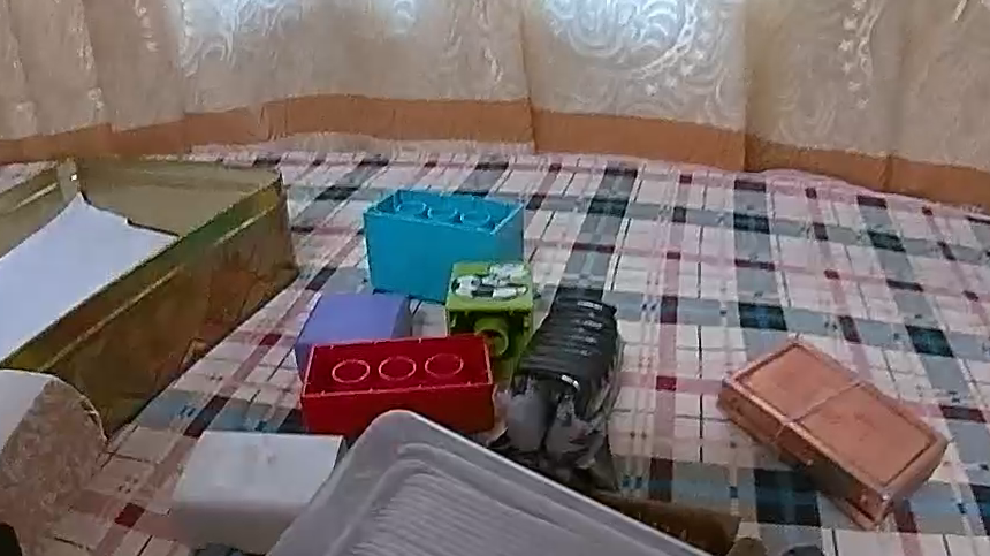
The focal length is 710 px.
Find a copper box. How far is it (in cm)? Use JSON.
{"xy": [868, 450], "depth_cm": 20.3}
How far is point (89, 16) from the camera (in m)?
0.459
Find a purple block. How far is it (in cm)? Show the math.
Position in the image: (343, 315)
Endpoints: (297, 338), (408, 300)
Size in the image = sqrt((408 - 297)^2 + (338 - 300)^2) = 117 px
Actual size ≈ 4.6 cm
Depth = focal length * actual size / size in the image = 710 * 4.6 / 117 = 27.9 cm
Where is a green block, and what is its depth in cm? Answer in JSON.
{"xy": [490, 295], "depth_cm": 25.7}
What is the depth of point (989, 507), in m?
0.200
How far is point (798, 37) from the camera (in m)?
0.393
